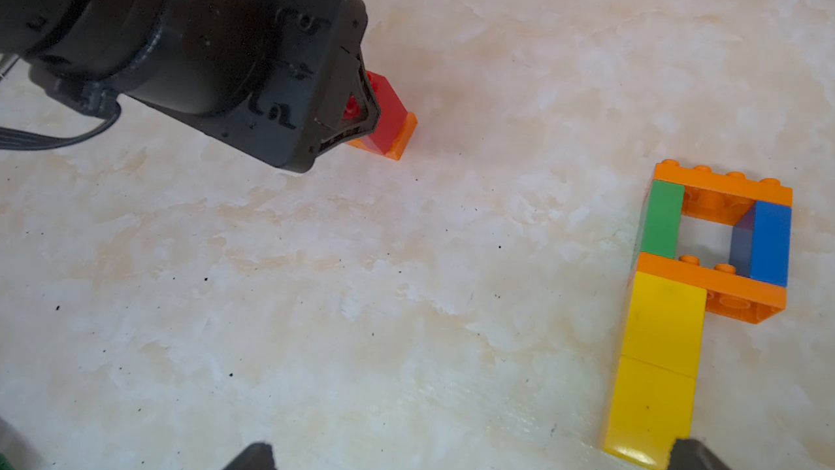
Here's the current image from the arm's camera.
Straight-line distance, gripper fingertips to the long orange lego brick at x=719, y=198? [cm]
19.6
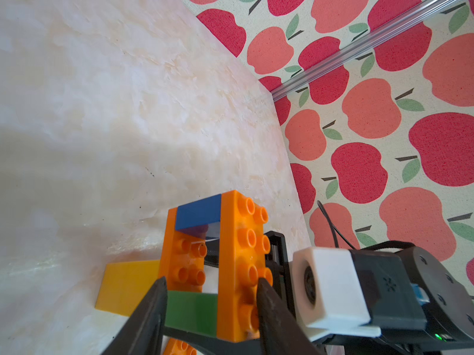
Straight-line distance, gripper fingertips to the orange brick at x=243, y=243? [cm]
2.8
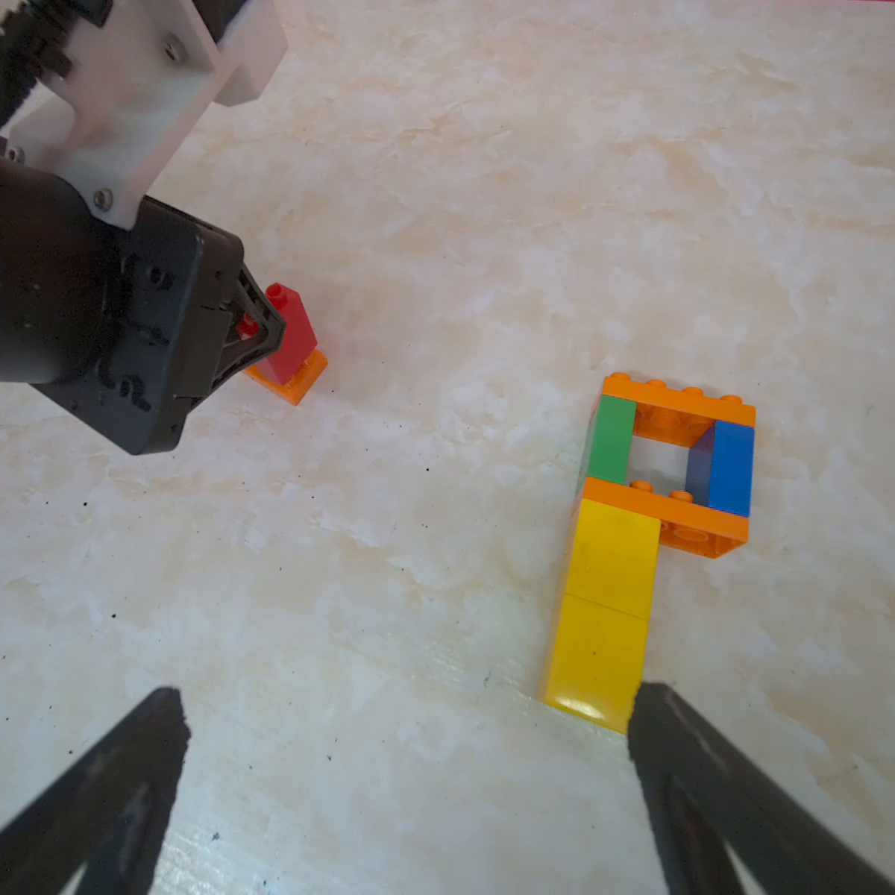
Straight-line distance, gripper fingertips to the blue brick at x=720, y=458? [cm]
18.4
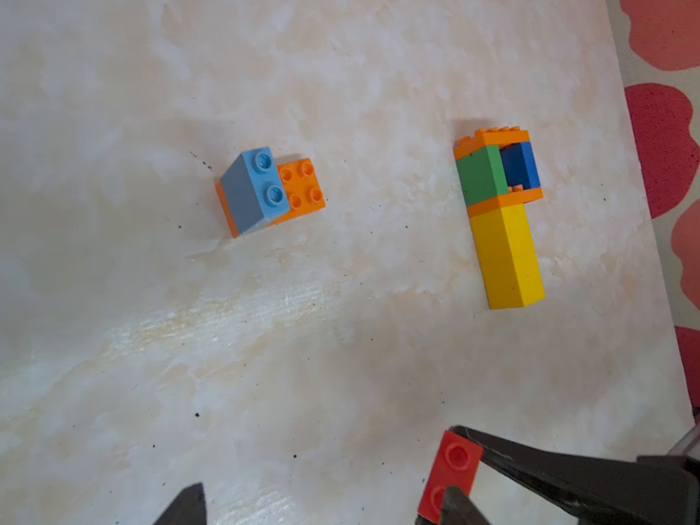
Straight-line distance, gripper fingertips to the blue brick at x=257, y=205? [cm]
13.5
